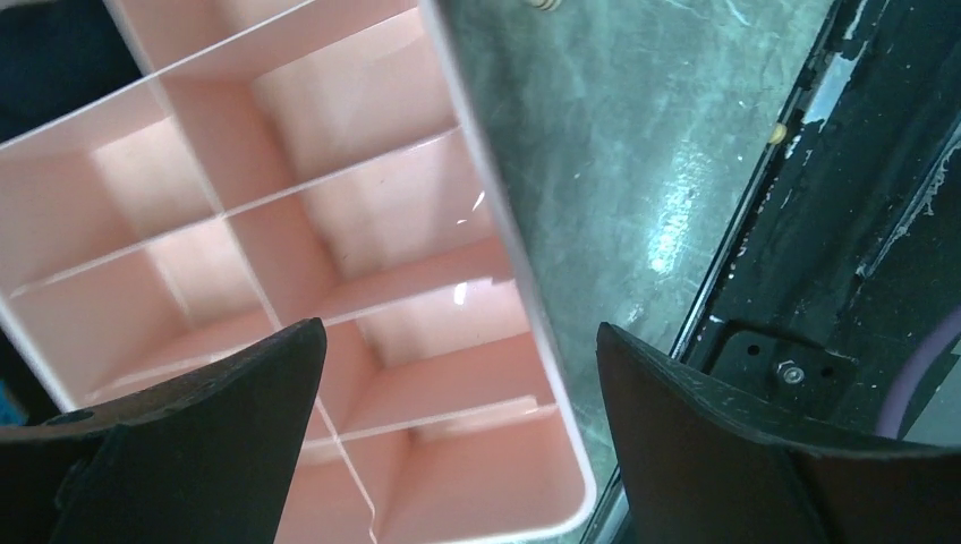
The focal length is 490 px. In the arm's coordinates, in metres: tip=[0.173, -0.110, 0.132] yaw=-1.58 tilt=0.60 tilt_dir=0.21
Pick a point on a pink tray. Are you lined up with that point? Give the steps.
Pink tray: pixel (302, 215)
Going straight down, the gripper lands at: (500, 242)
Offset right in the picture ≈ -0.109 m
Offset up in the picture ≈ 0.010 m
Picture right, in the arm's axes = (cos(yaw), sin(yaw)) = (cos(-1.58), sin(-1.58)) = (-0.009, -1.000)
Picture up, in the arm's axes = (-sin(yaw), cos(yaw)) = (1.000, -0.009)
Move = offset right * picture right + offset up * picture up = -0.109 * (-0.009, -1.000) + 0.010 * (1.000, -0.009) = (0.011, 0.109) m
New position = tip + move = (0.173, -0.110) + (0.011, 0.109) = (0.184, -0.001) m
Length of the move = sqrt(0.011^2 + 0.109^2) = 0.110 m
Lined up (within 0.02 m)? 0.110 >= 0.02, so no
